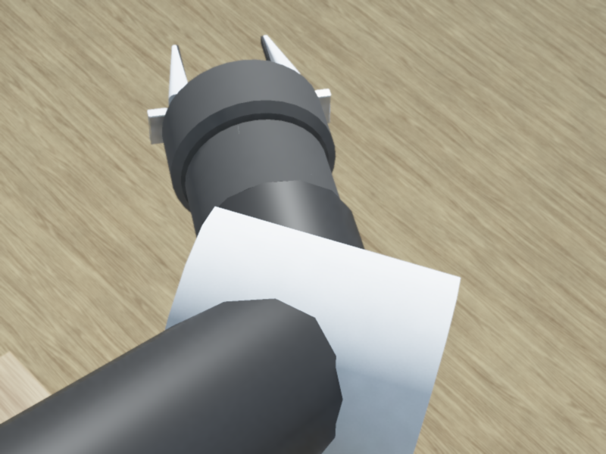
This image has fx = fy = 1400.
distance camera to the spot at (8, 250):
2.1 m.
the spot at (45, 421) → the spot at (522, 296) length:
1.8 m.
the spot at (45, 421) depth estimate:
0.5 m.
more remote of the spot at (53, 442) and the spot at (587, 14):
The spot at (587, 14).
